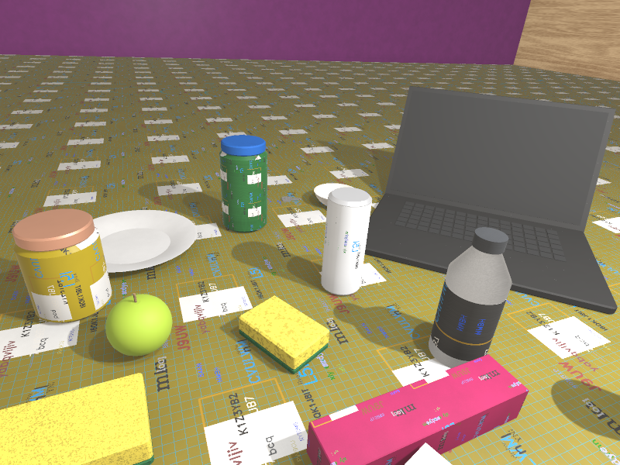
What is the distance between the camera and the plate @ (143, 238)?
620 mm
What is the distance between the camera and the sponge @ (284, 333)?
421 mm
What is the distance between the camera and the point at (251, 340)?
439 mm
